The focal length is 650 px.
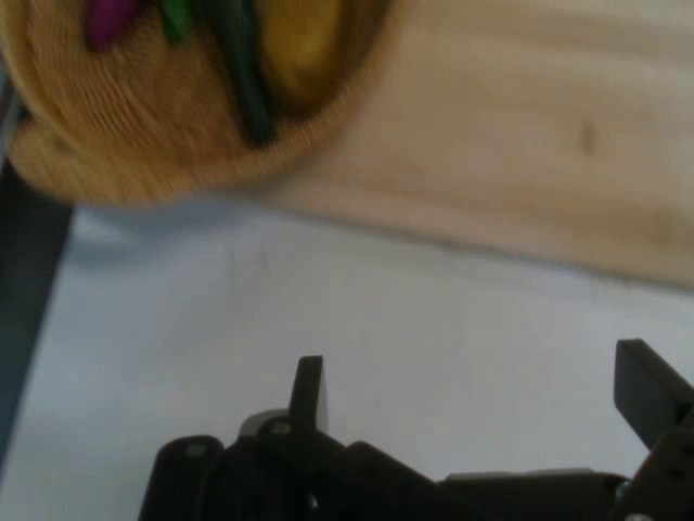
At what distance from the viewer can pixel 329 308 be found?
0.44 m

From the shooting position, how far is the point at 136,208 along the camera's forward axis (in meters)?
0.47

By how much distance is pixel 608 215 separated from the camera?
427 millimetres

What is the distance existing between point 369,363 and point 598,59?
0.25m

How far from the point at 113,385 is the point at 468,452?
0.24m

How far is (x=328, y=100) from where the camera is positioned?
1.412 ft

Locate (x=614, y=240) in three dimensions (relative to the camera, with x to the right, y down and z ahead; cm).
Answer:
(17.1, -1.2, 42.5)

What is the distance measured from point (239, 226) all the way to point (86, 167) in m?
0.10

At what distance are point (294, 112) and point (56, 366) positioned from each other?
0.24m

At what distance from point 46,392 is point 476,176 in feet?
1.07

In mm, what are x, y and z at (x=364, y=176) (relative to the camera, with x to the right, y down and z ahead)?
(12, -57, 449)

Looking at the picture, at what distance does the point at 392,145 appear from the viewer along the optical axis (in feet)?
1.47

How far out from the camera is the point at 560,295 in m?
0.42

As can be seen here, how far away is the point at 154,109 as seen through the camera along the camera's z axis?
0.47 meters

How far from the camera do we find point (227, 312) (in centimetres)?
44.7

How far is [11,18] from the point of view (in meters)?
0.43

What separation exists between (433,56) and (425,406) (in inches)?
9.32

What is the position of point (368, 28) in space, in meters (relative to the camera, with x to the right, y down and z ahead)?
(0.013, -0.149, 0.426)
